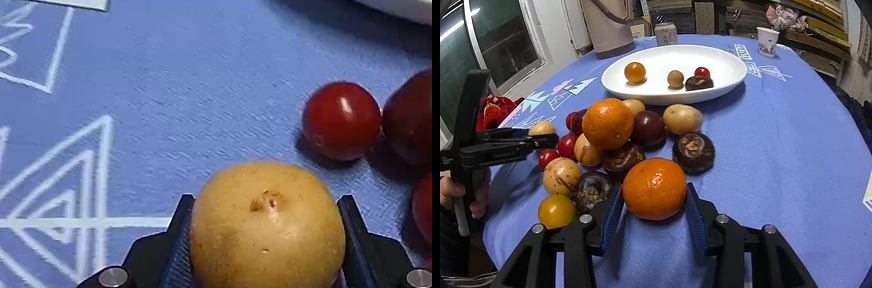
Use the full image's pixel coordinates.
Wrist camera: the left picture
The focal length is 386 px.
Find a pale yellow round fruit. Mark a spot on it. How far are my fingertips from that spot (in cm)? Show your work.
Where the fingertips would meet: at (267, 207), depth ≈ 13.1 cm
Pale yellow round fruit: at (267, 245), depth ≈ 8.8 cm
Ahead = object depth - fingertip depth = 8.8 - 13.1 = -4.3 cm
Right of the fingertips ≈ 0.0 cm
Down from the fingertips ≈ -0.2 cm
Distance = √(ahead² + right² + down²) = √((-4.3)² + 0.0² + (-0.2)²) = 4.3 cm
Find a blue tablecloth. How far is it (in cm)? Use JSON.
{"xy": [142, 70], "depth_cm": 17.4}
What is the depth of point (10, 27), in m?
0.189
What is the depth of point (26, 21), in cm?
19.2
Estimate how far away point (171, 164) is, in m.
0.145
